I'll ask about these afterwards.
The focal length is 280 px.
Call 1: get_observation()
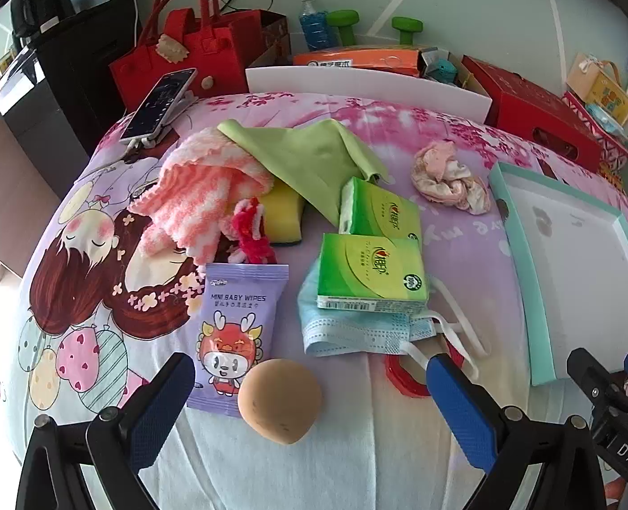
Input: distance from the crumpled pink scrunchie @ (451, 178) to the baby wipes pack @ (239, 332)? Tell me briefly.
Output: Looks like 0.226 m.
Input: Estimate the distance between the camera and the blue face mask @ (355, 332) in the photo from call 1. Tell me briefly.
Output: 0.161 m.
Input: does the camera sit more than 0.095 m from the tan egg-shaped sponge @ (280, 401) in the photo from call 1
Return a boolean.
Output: true
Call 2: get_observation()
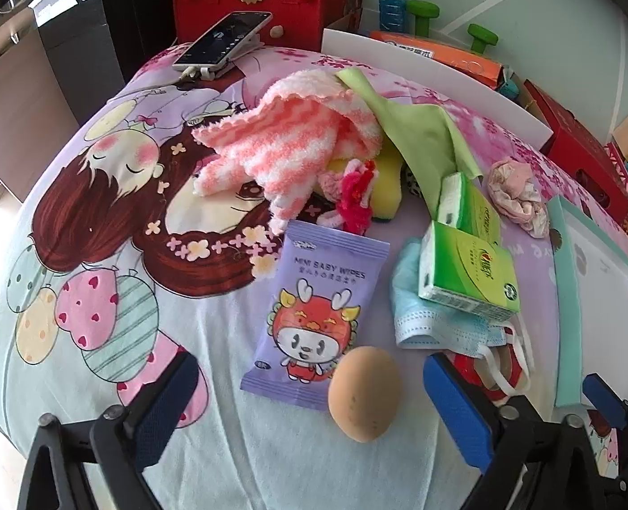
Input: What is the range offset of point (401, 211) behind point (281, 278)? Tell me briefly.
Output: That's about 0.050 m.
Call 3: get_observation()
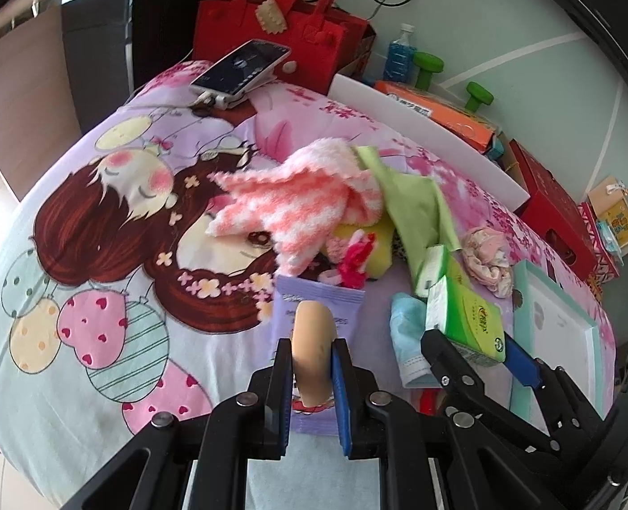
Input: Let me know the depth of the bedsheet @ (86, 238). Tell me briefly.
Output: About 0.172 m from the camera.
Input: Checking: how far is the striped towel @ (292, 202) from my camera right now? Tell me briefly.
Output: Estimated at 0.190 m.
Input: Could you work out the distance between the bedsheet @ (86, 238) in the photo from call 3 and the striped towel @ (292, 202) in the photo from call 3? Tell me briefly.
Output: Close to 0.176 m.
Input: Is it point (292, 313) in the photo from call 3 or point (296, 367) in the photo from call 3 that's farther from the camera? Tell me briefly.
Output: My answer is point (292, 313) in the photo from call 3.
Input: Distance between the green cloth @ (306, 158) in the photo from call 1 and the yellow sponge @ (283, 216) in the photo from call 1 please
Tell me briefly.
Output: Somewhere around 0.049 m.
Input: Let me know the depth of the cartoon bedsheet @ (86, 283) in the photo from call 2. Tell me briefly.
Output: Somewhere near 0.151 m.
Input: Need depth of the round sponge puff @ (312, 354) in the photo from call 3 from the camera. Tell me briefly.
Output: 0.108 m or so.
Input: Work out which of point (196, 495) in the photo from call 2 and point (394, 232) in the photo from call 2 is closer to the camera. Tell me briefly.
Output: Looks like point (196, 495) in the photo from call 2.
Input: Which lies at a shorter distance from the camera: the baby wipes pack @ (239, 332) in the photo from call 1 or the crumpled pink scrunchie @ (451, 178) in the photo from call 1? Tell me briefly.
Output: Should be the baby wipes pack.
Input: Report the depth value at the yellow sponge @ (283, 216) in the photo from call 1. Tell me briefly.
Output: Close to 0.201 m.
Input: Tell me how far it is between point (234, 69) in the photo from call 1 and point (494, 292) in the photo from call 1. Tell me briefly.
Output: roughly 0.486 m
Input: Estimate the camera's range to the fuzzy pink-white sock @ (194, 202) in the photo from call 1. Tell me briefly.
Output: Roughly 0.186 m from the viewpoint.
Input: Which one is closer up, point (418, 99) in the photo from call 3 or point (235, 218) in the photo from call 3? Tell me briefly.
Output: Point (235, 218) in the photo from call 3 is in front.
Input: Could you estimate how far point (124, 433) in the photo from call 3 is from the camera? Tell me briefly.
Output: Its depth is about 0.121 m.
